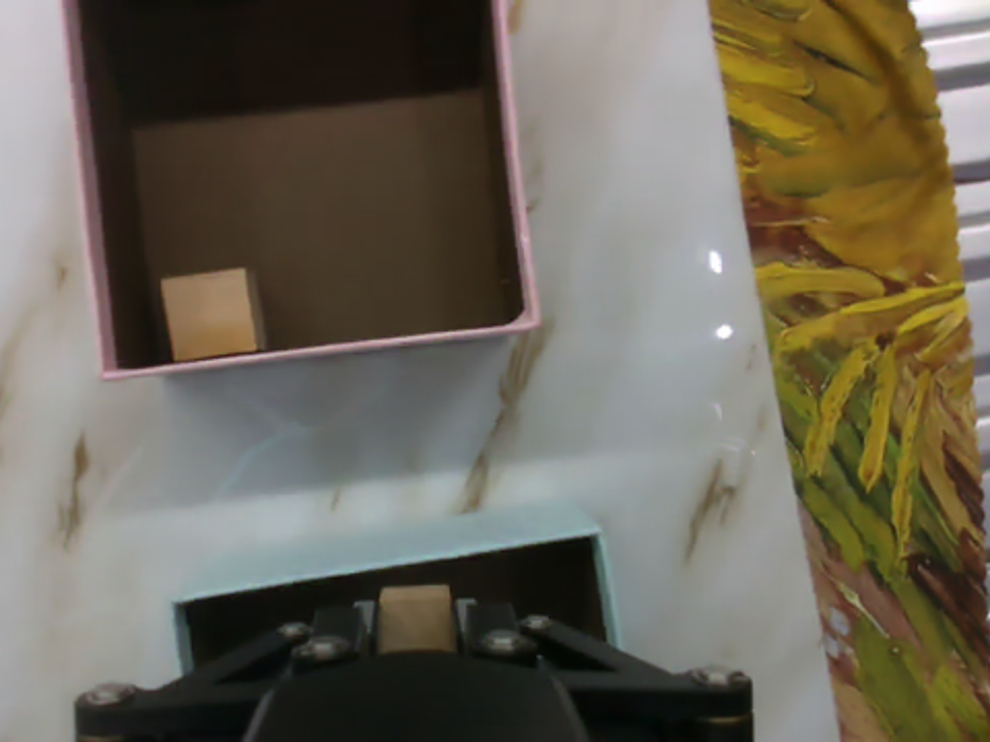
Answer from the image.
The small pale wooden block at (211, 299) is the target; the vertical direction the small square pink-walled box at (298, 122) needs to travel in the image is down.
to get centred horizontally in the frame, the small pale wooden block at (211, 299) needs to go right.
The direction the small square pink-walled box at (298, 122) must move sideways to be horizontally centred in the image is right.
